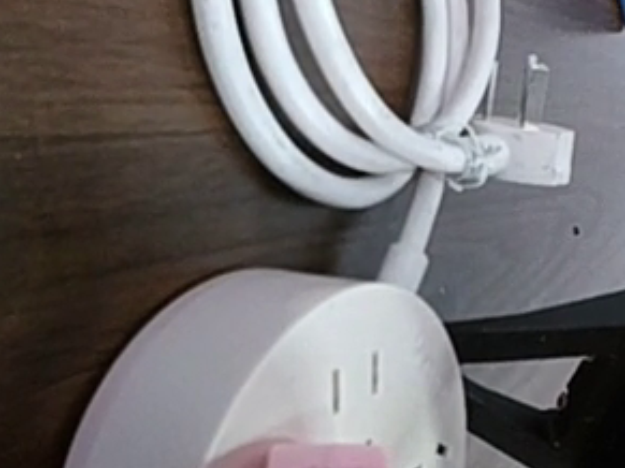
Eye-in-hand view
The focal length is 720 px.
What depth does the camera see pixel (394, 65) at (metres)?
0.187
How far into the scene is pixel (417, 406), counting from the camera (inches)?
5.6
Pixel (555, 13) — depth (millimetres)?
303
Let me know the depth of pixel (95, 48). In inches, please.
4.4
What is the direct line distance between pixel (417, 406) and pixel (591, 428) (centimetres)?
7.9
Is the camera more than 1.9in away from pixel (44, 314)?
yep
